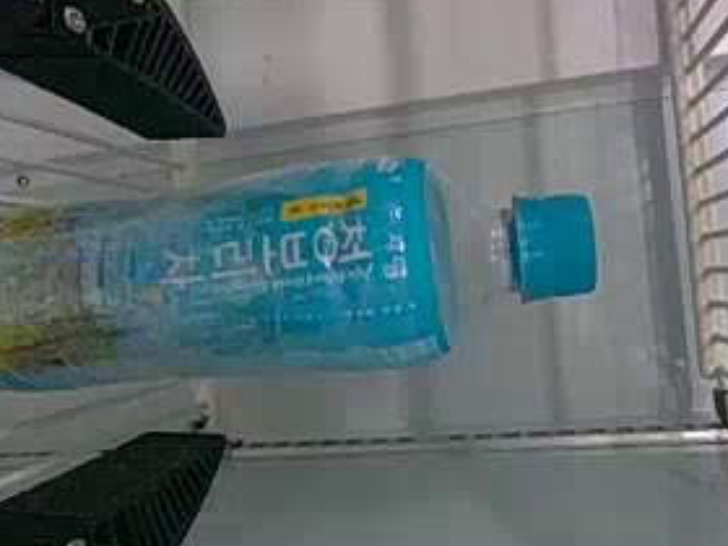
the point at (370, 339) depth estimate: 16.1 cm
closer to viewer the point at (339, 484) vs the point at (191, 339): the point at (191, 339)
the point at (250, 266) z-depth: 16.2 cm
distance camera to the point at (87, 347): 18.0 cm
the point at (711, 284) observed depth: 26.5 cm
